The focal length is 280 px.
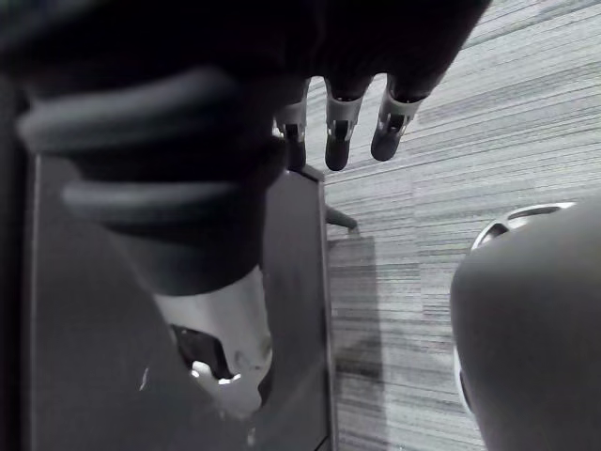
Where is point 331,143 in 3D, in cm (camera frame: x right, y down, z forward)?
(2.2, -5.2, 15.8)

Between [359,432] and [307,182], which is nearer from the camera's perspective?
[307,182]

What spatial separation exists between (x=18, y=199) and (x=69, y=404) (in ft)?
0.372

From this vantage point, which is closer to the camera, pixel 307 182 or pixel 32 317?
pixel 32 317

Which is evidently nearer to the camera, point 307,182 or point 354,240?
point 307,182

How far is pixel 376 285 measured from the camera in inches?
27.16

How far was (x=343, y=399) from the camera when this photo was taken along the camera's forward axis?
0.707m

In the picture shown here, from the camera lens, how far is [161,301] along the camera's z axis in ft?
0.212

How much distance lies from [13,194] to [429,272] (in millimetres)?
662

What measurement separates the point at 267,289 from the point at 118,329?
0.531ft

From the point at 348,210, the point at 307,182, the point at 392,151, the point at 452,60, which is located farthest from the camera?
the point at 348,210

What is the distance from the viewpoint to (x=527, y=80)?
0.551 meters

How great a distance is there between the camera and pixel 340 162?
0.175 meters

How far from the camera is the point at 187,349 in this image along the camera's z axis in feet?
0.233

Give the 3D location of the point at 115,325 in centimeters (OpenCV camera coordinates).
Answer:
(-11.2, 5.7, 17.9)

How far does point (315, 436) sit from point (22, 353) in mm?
354

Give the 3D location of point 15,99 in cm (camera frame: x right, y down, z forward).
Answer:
(-14.7, -7.3, 14.8)

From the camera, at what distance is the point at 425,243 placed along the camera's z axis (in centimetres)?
63.3

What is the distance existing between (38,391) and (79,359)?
0.022m

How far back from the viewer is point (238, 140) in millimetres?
49

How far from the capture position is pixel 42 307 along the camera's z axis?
0.151 meters

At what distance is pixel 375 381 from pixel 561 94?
69.9 centimetres

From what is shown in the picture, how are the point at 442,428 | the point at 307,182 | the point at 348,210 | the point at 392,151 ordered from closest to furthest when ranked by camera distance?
1. the point at 392,151
2. the point at 307,182
3. the point at 442,428
4. the point at 348,210
